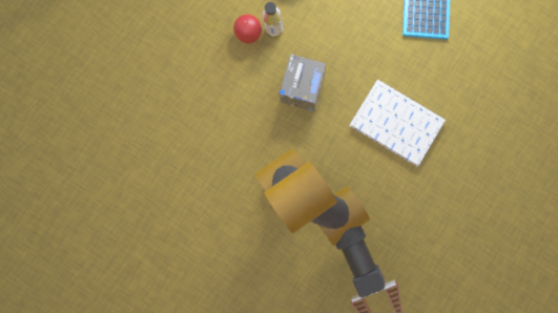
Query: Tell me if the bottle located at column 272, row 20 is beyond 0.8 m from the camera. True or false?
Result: true
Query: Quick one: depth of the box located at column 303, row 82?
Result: 1.21 m
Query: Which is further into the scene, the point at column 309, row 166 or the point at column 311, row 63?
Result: the point at column 311, row 63
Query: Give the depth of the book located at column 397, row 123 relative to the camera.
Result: 1.24 m
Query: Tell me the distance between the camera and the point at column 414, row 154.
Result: 1.23 m
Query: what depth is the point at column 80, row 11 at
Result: 1.38 m
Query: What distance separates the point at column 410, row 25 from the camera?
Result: 1.29 m
